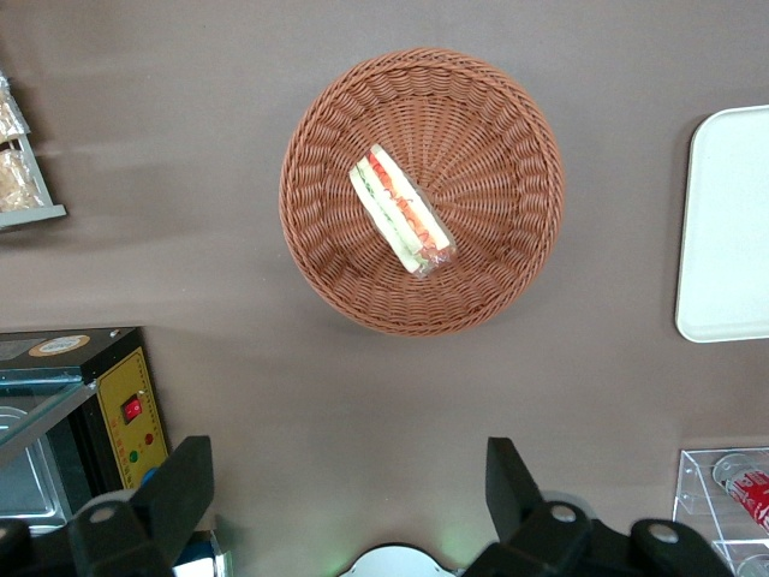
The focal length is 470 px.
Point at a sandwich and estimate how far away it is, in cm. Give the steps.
Location: (400, 226)
Edge pixels: (376, 225), (422, 195)
Size in pixels = sqrt((422 - 376)^2 + (225 - 195)^2) = 55 px
Real size: about 5.1 cm
Distance = focal length * real size / size in pixels = 470 * 5.1 / 55 = 43.6 cm
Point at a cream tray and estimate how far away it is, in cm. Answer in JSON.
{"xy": [729, 230], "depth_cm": 52.8}
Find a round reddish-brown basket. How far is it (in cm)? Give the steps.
Location: (505, 144)
Edge pixels: (421, 48), (421, 335)
Size in pixels = 335 - 48 = 287 px
Real size: about 29.0 cm
Distance = focal length * real size / size in pixels = 470 * 29.0 / 287 = 47.5 cm
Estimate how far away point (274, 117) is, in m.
0.51
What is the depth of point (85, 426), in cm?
49.5
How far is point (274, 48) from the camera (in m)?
0.49
